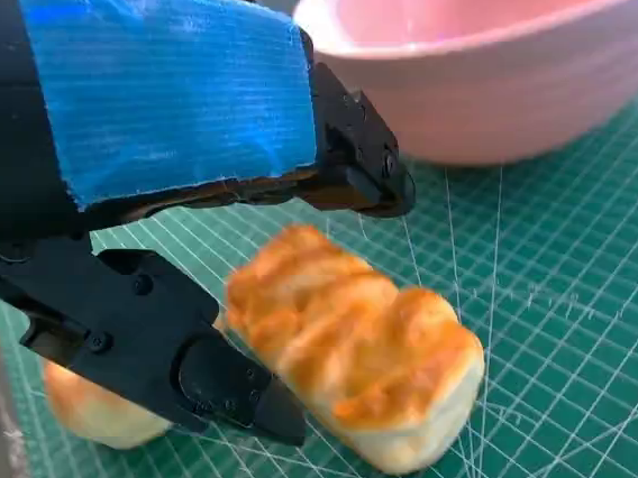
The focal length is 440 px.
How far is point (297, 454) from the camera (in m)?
0.17
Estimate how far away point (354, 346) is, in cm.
14.3
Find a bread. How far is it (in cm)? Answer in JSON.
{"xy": [376, 357], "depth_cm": 13.9}
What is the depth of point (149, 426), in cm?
17.4
